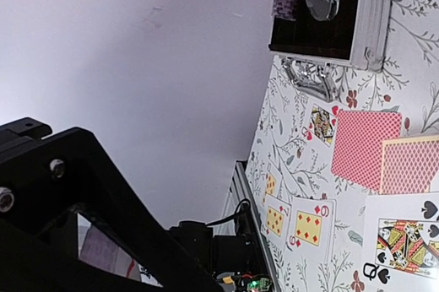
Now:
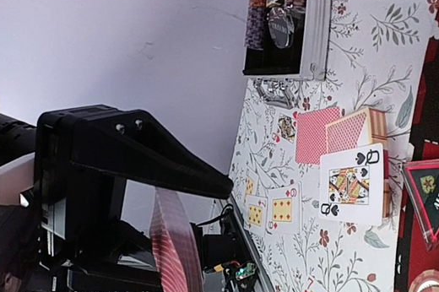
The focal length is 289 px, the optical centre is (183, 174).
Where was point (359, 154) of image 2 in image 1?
[427, 204]
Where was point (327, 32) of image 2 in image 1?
[388, 5]
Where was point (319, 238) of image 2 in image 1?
[352, 280]
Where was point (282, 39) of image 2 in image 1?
[322, 8]
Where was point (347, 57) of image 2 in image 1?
[418, 46]
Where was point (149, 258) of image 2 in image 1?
out of view
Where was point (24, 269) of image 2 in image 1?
on the gripper
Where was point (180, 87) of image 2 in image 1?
[193, 60]
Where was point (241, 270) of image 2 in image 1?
[254, 283]
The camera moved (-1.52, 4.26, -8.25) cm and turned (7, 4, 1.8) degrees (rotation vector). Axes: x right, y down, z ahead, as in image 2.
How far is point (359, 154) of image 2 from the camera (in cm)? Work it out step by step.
In image 1: (427, 204)
Lens distortion: too large to triangulate
Depth by eye ≈ 20.8 cm
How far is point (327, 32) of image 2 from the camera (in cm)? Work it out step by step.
In image 1: (388, 5)
Lens distortion: too large to triangulate
Depth by eye ≈ 27.0 cm
